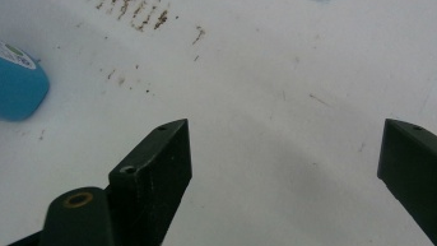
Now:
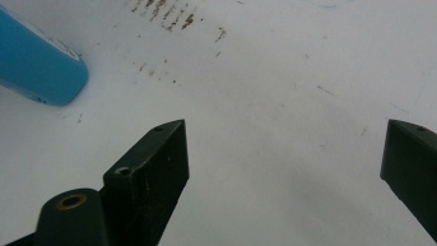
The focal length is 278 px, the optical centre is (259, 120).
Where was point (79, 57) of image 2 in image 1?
[36, 65]
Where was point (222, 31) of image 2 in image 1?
[200, 30]
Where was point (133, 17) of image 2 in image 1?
[98, 14]
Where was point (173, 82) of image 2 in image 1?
[147, 91]
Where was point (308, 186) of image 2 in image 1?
[301, 211]
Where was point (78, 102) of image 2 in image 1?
[39, 116]
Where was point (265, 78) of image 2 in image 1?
[250, 86]
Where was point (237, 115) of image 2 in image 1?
[220, 129]
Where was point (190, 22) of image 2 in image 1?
[164, 20]
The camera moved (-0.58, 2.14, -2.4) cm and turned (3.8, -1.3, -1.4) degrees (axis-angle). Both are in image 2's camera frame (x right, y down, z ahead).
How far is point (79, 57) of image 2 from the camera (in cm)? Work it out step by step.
Same point in image 1: (36, 65)
Lens distortion: small
Without the rotation = (36, 65) rotated by (-3.8, 1.3, 1.4) degrees = (50, 80)
Disparity in x = 50 − 79 = -29 px
Pixels from centre = 50 − 259 = -209 px
Depth = (focal length × move right − pixels from centre × move ahead) ÷ disparity = (278 × (-0.58) − (-209) × (-2.4)) ÷ (-29) = (-161.24 − 501.6) ÷ (-29) = -662.84 ÷ (-29) = 22.9 cm
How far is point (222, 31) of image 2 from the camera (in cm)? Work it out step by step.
Same point in image 1: (200, 30)
Lens distortion: small
Without the rotation = (200, 30) rotated by (-3.8, 1.3, 1.4) degrees = (210, 49)
Disparity in y = 49 − 31 = 18 px
Pixels from centre = 49 − 120 = -71 px
Depth = (focal length × move down − pixels from centre × move ahead) ÷ disparity = (278 × 2.14 − (-71) × (-2.4)) ÷ 18 = (594.92 − 170.4) ÷ 18 = 424.52 ÷ 18 = 23.6 cm
